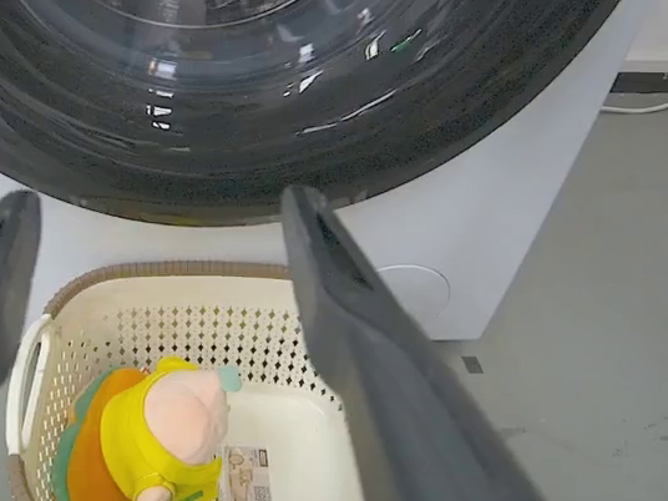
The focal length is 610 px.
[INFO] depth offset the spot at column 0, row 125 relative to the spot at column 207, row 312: -20 centimeters
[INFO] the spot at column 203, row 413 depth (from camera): 45 centimeters
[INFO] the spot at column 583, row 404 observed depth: 71 centimeters
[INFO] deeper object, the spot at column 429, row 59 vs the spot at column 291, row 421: the spot at column 291, row 421
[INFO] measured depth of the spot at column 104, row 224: 48 centimeters
